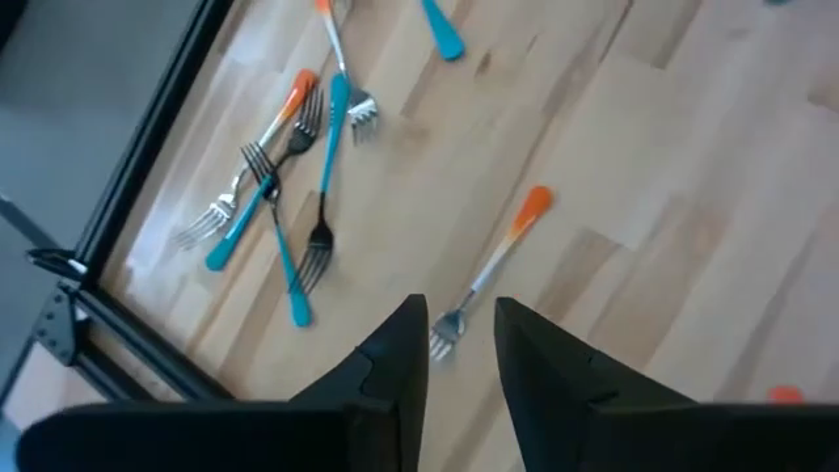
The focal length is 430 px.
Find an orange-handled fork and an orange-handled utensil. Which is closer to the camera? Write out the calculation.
Orange-handled fork: pixel (450, 327), depth ≈ 34.0 cm
Orange-handled utensil: pixel (307, 78), depth ≈ 39.5 cm
Compare the depths: 34.0 < 39.5
Answer: orange-handled fork
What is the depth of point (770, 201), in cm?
28.4
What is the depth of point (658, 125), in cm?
30.8
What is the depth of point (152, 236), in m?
0.439
